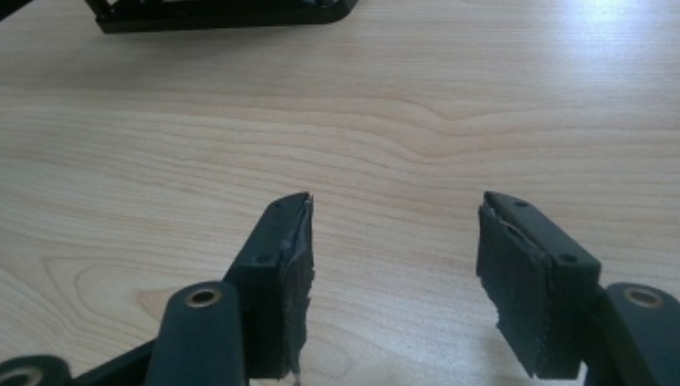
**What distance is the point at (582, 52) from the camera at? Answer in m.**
0.198 metres

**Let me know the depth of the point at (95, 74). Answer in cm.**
34.7 centimetres

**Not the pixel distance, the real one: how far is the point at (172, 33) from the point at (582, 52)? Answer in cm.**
31.5 centimetres

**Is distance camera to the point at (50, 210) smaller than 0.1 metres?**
No

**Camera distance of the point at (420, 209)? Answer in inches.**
6.5 inches

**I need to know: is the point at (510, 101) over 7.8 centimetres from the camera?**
Yes

